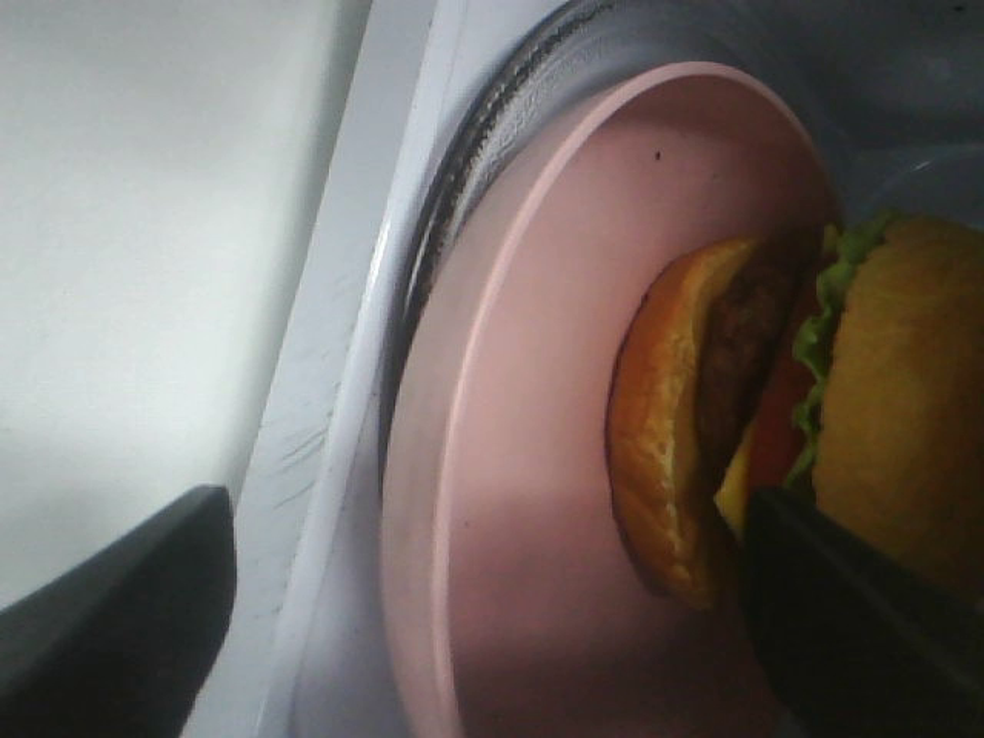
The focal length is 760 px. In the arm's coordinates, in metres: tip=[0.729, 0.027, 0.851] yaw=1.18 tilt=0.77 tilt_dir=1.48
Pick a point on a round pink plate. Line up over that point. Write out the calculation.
Round pink plate: pixel (523, 460)
Where the gripper would land: (422, 507)
Error right in the picture ≈ 0.059 m
Error up in the picture ≈ -0.011 m (measured parallel to the ground, though from here the point appears above the landing spot)
Picture right, in the arm's axes = (cos(yaw), sin(yaw)) = (cos(1.18), sin(1.18)) = (0.381, 0.925)
Picture up, in the arm's axes = (-sin(yaw), cos(yaw)) = (-0.925, 0.381)
Move = error right · picture right + error up · picture up = 0.059 · (0.381, 0.925) + (-0.011) · (-0.925, 0.381) = (0.033, 0.050) m
Goal = tip + move = (0.729, 0.027) + (0.033, 0.050) = (0.762, 0.077) m
Length of the move = √(0.033² + 0.050²) = 0.060 m
Lined up already (within 0.02 m)? 0.060 ≥ 0.02, so no
